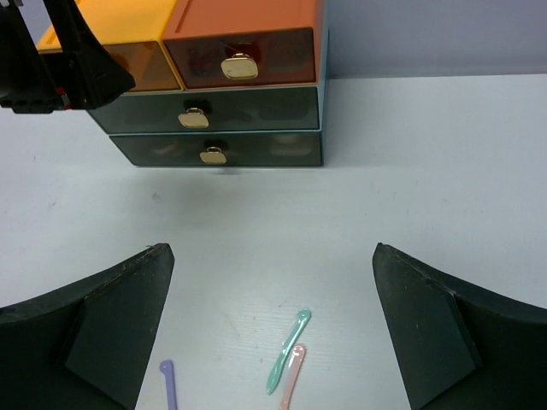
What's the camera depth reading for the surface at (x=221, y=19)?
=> 13.9 inches
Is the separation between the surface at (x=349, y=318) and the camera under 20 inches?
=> Yes
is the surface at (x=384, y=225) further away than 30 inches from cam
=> No
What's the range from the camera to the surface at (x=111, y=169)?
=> 23.4 inches
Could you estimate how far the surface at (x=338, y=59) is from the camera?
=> 23.5 inches
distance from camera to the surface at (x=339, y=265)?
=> 17.4 inches
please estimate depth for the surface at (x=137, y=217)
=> 21.0 inches
